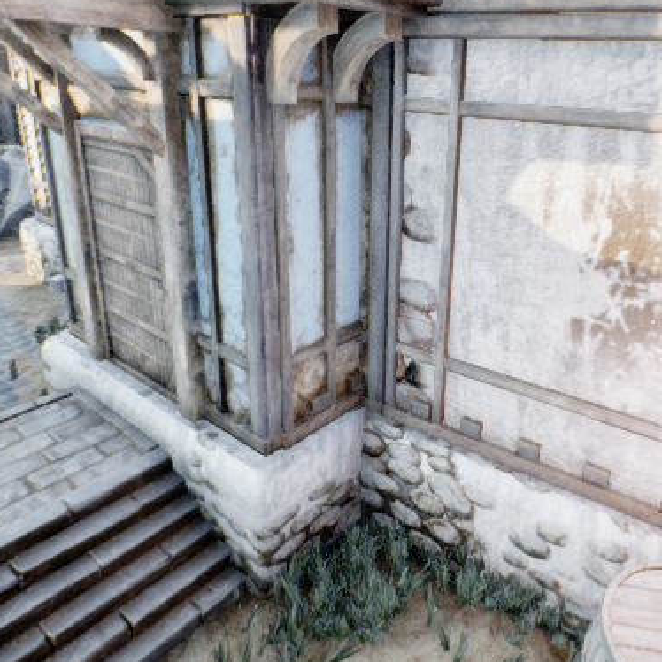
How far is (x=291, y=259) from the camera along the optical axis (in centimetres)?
382

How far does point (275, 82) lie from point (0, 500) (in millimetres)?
3369

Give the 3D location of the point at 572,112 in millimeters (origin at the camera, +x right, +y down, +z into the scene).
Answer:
(1362, -1234, 2895)

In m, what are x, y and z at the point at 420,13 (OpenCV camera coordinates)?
(0.54, -1.94, 3.20)

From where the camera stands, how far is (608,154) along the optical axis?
9.46ft

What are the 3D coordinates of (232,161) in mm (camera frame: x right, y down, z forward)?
(-591, -1071, 3566)

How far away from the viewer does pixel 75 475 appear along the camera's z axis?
15.1ft

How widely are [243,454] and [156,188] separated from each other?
1982 mm

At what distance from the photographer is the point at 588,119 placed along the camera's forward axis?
285 cm

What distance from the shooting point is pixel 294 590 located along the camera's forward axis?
435 centimetres

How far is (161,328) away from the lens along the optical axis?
4759 millimetres

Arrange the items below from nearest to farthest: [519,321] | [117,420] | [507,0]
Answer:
[507,0], [519,321], [117,420]

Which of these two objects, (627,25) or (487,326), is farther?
(487,326)

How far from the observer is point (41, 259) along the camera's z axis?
33.4 ft

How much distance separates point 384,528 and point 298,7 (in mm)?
3825

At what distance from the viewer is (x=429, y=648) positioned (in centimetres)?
399

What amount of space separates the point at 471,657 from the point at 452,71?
12.4 feet

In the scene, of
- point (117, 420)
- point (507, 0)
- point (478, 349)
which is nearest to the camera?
point (507, 0)

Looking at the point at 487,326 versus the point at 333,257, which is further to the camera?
the point at 333,257

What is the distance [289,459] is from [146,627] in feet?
4.38

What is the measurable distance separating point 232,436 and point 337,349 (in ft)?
3.21

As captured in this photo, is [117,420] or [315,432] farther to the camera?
[117,420]

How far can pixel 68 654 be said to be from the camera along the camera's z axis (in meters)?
3.93
